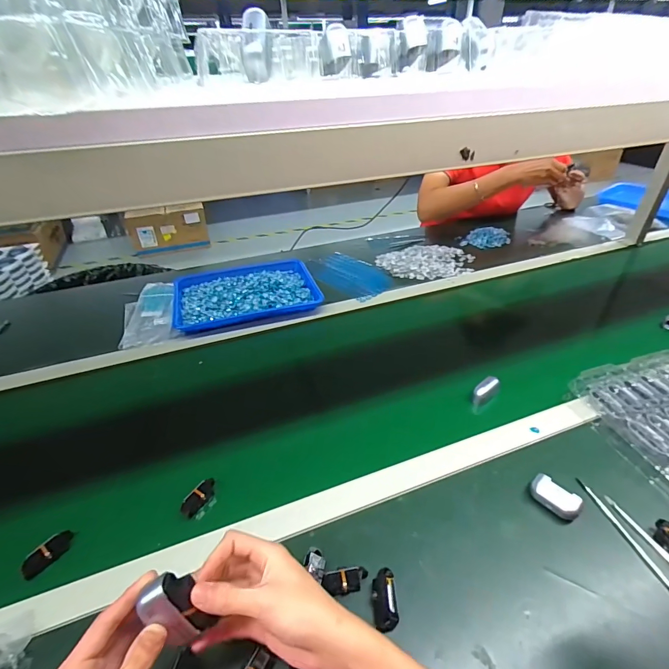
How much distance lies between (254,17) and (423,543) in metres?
0.587

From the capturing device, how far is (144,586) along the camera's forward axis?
30.9cm

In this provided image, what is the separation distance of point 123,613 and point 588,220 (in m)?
1.541

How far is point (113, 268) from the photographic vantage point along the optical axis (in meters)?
1.498

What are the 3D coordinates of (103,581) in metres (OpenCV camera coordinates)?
(-0.260, 0.278, 0.432)

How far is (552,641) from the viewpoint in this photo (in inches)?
15.75

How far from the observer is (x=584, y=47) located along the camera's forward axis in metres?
0.480

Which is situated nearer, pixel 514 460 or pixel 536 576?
pixel 536 576

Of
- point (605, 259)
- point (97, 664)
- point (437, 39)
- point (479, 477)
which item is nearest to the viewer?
point (97, 664)

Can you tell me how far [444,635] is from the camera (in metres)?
0.398

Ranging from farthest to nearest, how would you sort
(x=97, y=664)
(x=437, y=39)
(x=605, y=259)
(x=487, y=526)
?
(x=605, y=259) → (x=487, y=526) → (x=437, y=39) → (x=97, y=664)

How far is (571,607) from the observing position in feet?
1.391

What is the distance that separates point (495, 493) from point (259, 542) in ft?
1.100

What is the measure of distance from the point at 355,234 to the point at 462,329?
62.0 centimetres

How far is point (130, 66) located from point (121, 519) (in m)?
0.540

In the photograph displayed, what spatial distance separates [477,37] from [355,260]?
2.370ft

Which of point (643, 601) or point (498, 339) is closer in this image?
point (643, 601)

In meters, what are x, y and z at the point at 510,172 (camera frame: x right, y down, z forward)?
(0.481, -0.442, 1.050)

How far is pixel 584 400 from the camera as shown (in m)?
0.629

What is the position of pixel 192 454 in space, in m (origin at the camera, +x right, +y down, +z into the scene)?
(-0.243, 0.206, 0.661)

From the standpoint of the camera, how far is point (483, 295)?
129.0 cm

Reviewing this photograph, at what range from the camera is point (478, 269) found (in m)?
1.038

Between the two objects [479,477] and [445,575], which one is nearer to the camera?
[445,575]
